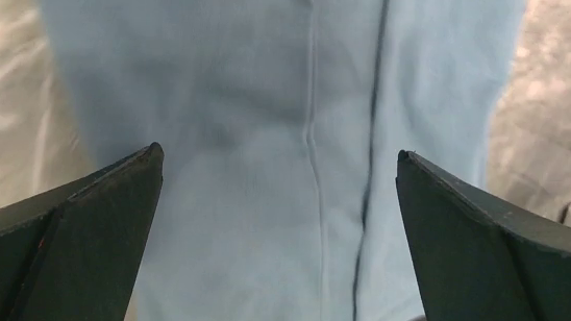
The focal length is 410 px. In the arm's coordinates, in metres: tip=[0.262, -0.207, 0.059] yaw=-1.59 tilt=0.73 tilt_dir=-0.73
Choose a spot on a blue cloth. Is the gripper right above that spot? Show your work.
Blue cloth: pixel (290, 20)
Going straight down, the gripper lands at: (230, 116)
Error right in the image ≈ 0.027 m
Error up in the image ≈ 0.043 m
Image right, in the arm's axes = (cos(yaw), sin(yaw)) = (cos(-1.59), sin(-1.59)) = (-0.019, -1.000)
Image up, in the arm's axes = (-sin(yaw), cos(yaw)) = (1.000, -0.019)
Move = error right × image right + error up × image up = 0.027 × (-0.019, -1.000) + 0.043 × (1.000, -0.019) = (0.042, -0.028) m
New position = tip + move = (0.262, -0.207) + (0.042, -0.028) = (0.304, -0.235) m
Length of the move = √(0.042² + (-0.028)²) = 0.050 m
Lined up (within 0.02 m)? 0.050 ≥ 0.02, so no
